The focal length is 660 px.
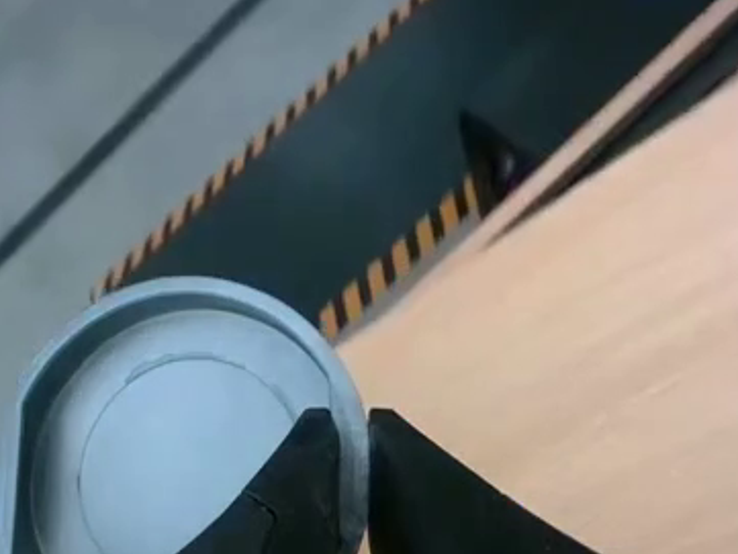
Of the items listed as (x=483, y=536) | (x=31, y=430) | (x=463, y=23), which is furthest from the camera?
(x=463, y=23)

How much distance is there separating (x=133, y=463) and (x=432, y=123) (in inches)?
51.77

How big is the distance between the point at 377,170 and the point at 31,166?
954mm

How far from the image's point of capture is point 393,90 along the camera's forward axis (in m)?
1.43

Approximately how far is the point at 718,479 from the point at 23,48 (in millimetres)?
2127

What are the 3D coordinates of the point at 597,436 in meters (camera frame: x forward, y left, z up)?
(0.195, -0.064, -0.046)

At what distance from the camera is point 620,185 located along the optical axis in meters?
0.22

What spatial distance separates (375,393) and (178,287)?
11.2cm

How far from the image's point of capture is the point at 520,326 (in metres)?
0.21

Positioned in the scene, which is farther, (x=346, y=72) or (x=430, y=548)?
(x=346, y=72)

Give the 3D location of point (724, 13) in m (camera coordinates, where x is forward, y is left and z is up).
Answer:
(0.387, -0.187, 0.140)

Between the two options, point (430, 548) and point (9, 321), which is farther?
point (9, 321)

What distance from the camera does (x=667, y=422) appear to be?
0.19 metres

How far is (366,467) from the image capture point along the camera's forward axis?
9.4 cm

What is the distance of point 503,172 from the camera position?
91.4 centimetres

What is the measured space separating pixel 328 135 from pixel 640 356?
128.2 cm

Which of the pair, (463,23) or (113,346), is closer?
(113,346)

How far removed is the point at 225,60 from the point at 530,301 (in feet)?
5.08

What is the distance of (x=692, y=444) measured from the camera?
0.19 m

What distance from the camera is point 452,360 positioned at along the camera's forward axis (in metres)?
0.21

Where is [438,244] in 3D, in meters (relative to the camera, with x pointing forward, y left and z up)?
(1.265, -0.124, 0.059)

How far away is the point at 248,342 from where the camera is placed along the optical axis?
4.62 inches

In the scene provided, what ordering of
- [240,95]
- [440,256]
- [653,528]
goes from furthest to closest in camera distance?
1. [240,95]
2. [440,256]
3. [653,528]
